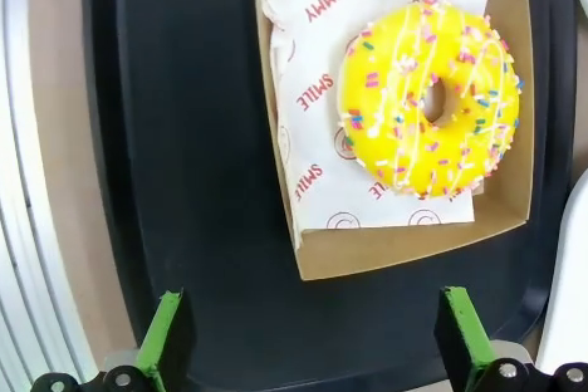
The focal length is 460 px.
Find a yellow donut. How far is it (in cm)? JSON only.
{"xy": [429, 42], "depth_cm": 19.6}
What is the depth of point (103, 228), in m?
0.20
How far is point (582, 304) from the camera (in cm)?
30.9
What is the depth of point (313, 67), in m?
0.21
